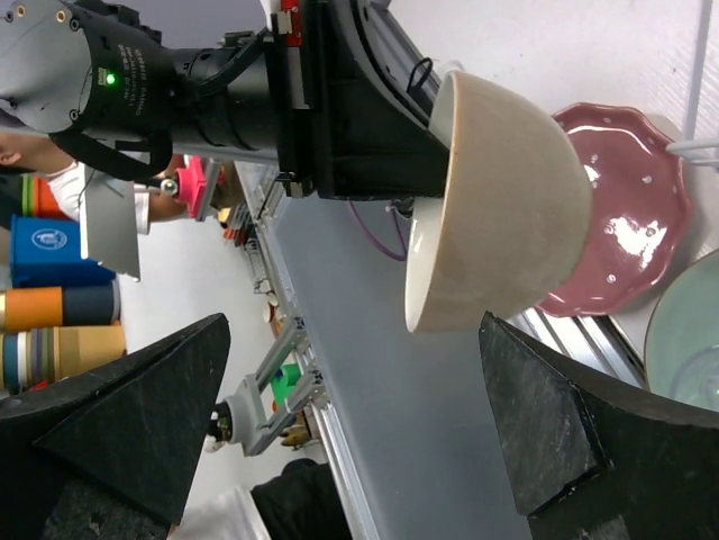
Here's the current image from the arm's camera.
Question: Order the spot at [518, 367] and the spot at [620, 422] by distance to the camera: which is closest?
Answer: the spot at [620, 422]

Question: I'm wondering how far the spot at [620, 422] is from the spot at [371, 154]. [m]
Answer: 0.20 metres

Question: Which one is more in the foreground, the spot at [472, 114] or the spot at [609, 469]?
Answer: the spot at [609, 469]

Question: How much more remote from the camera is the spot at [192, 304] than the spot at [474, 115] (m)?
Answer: 2.42 metres

